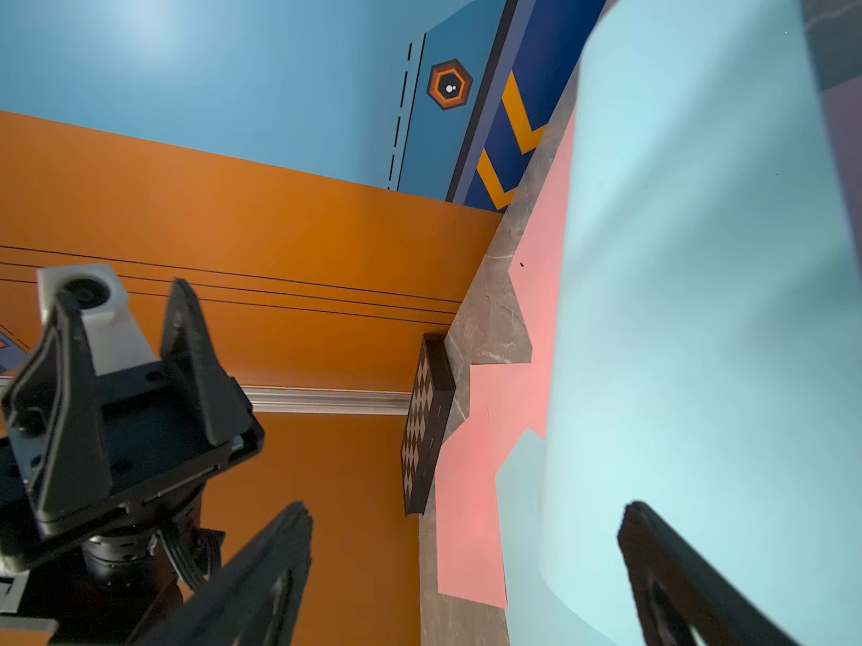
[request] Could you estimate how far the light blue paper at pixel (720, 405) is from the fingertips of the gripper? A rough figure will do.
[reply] 155 mm
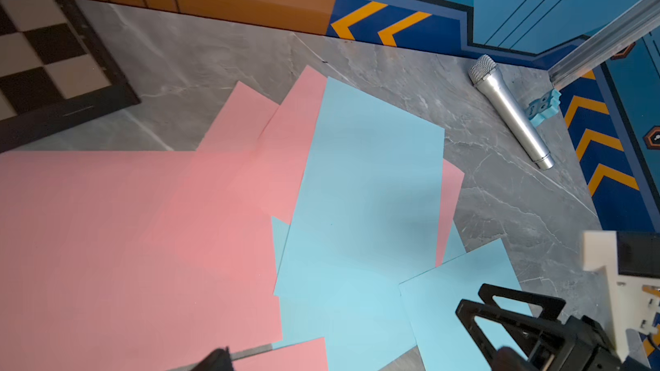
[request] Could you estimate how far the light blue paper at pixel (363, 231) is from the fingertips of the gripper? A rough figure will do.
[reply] 271 mm
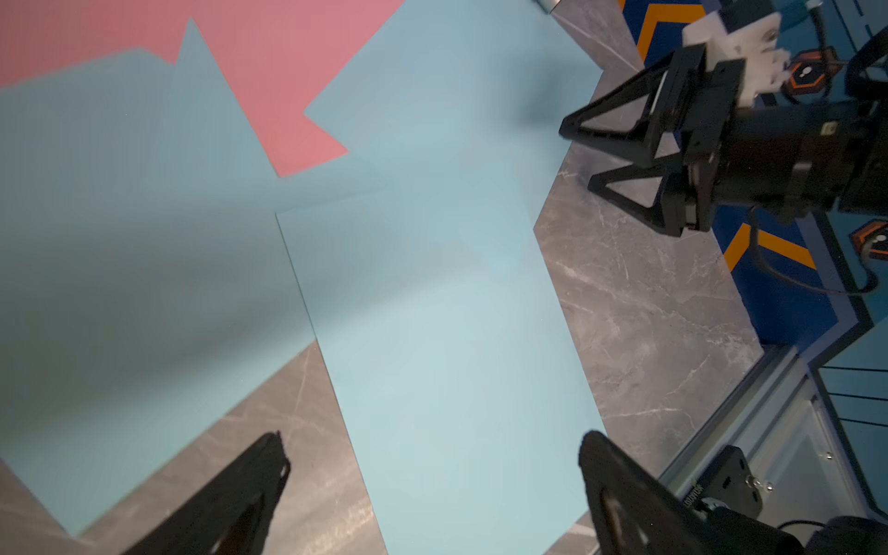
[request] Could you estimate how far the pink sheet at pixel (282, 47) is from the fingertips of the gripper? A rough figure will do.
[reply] 280 mm
